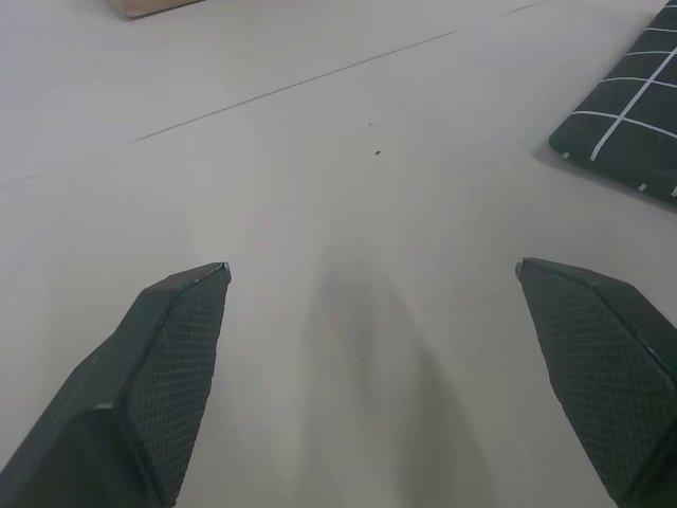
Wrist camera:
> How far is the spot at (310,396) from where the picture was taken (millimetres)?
About 132 millimeters.
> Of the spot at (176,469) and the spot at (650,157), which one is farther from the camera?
The spot at (650,157).
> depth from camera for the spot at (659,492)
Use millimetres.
About 60 millimeters.
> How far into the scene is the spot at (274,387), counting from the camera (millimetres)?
About 134 millimeters.
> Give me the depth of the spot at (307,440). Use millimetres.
About 123 millimeters.
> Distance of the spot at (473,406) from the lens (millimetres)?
About 125 millimeters.
